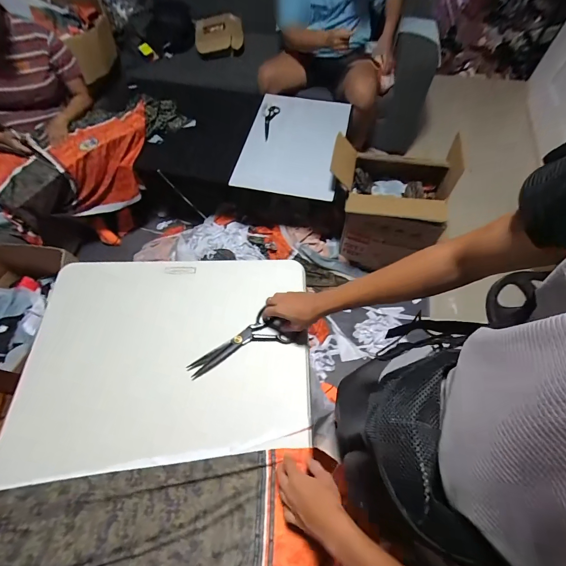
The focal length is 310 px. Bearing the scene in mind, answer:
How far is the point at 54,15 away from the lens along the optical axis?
130.3cm

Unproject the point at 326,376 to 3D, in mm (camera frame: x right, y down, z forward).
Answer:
(189, 405, 1353)

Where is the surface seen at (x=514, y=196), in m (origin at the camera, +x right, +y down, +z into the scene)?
(1.100, -0.408, 1.481)

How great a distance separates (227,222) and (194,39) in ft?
3.221

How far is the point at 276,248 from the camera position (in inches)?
58.70

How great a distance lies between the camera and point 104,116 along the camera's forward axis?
4.591 feet

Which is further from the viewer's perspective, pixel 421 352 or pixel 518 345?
pixel 421 352

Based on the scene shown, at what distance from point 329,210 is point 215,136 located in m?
0.669

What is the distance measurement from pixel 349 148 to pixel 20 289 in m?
1.407

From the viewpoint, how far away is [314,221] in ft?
5.650

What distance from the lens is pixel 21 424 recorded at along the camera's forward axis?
2.049ft

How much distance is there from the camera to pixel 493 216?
1517mm

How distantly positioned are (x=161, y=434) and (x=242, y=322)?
28.5cm

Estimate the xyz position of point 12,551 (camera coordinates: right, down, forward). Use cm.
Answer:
(-45.1, 44.8, 52.0)

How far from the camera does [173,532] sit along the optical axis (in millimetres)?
521

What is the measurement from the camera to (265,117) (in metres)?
1.417

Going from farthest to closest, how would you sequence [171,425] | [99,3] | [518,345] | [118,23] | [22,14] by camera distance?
1. [118,23]
2. [99,3]
3. [22,14]
4. [171,425]
5. [518,345]

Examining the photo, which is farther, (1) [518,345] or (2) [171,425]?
(2) [171,425]

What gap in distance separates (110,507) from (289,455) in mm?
325

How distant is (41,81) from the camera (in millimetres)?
1242

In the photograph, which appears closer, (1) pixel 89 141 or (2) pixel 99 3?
(1) pixel 89 141

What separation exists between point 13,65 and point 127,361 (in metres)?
1.320

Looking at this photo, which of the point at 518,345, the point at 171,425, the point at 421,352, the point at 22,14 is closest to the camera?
the point at 518,345
